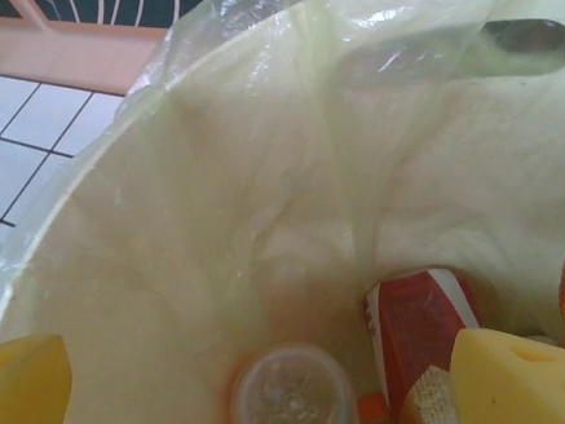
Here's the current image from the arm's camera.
Input: Along the line the hand is pointing, how far ahead of the fingertips does the bin at (261, 180) lie?
Output: About 11.3cm.
Input: Where does the bin at (261, 180) sit laterally compared with the fingertips?
Output: Right: 0.3cm.
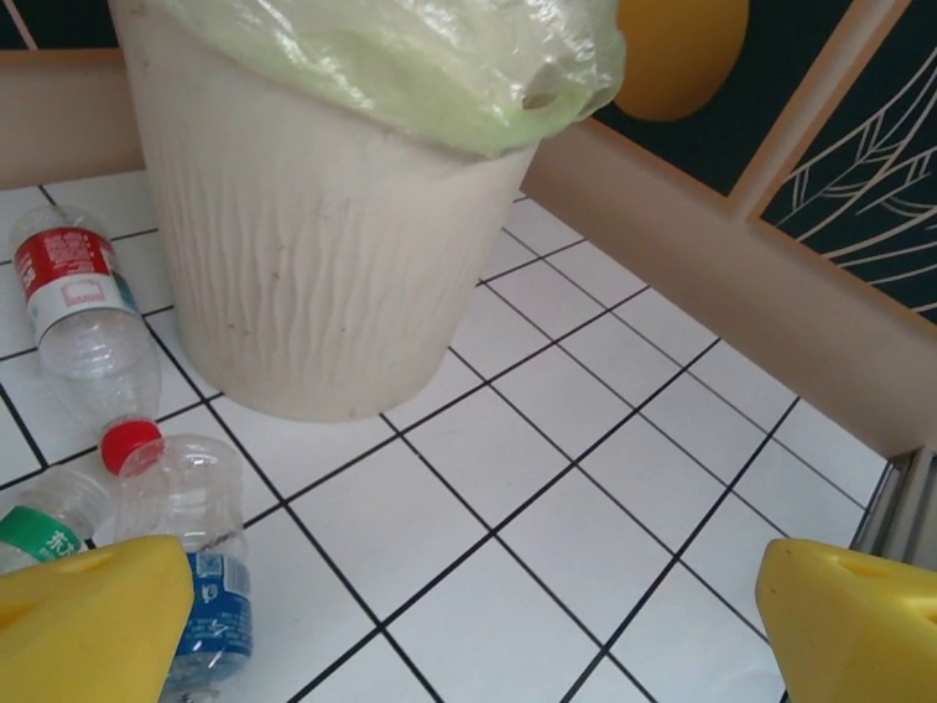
Input: Along the line the hand is pointing, how far ahead of the fingertips does the red-labelled bottle at (73, 293) lie?
Output: About 27.5cm.
Input: Where does the bin at (308, 279) sit laterally compared with the fingertips?
Output: Left: 9.0cm.
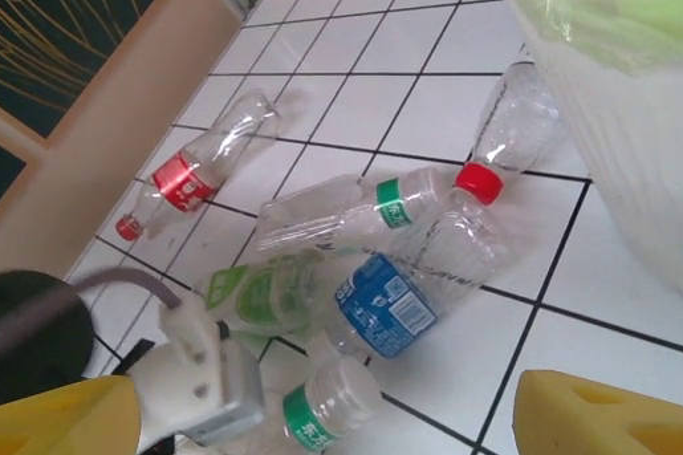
Input: Along the line the hand is pointing, how far ahead of the fingertips does the blue-labelled bottle at (387, 301) lie?
Output: About 21.3cm.
Input: Where does the blue-labelled bottle at (387, 301) sit laterally compared with the fingertips?
Output: Right: 4.6cm.
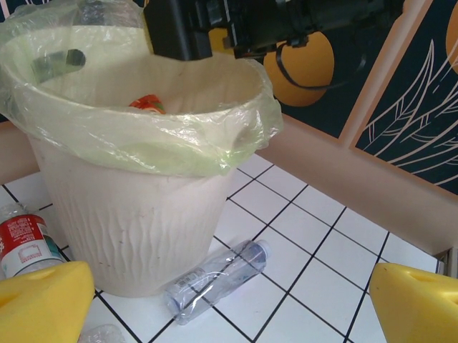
Input: Along the line the hand is pointing, how far ahead of the fingertips does the bin at (137, 222) lie?
Output: About 16.4cm.
Input: Where does the bin at (137, 222) sit laterally compared with the fingertips?
Output: Left: 9.4cm.
